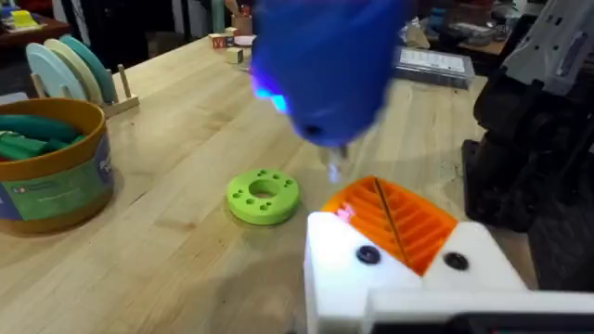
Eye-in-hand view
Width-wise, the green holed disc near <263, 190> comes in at 3.3 inches.
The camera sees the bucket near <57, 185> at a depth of 12.9 inches.
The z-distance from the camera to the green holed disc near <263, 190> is 16.8 inches.
